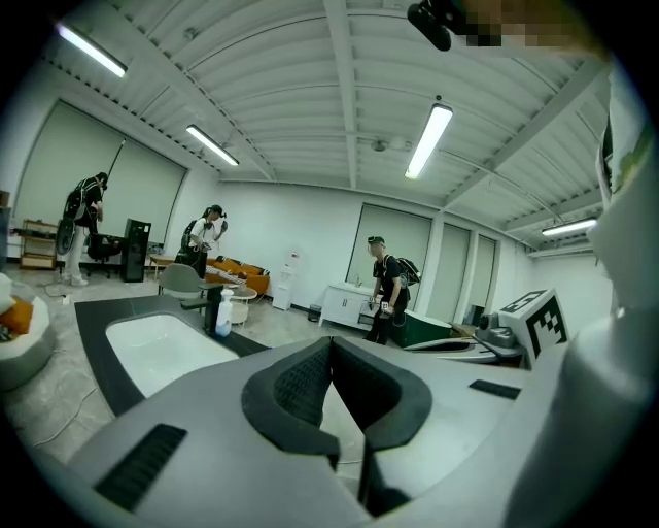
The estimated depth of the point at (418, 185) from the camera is 2.78m.
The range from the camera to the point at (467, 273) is 3.01m.
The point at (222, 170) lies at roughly 3.53m from the camera.
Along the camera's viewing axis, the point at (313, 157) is 2.68m out.
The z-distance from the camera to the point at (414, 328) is 2.39m.
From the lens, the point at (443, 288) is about 3.17m away.
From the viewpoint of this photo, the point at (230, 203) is 3.84m away.
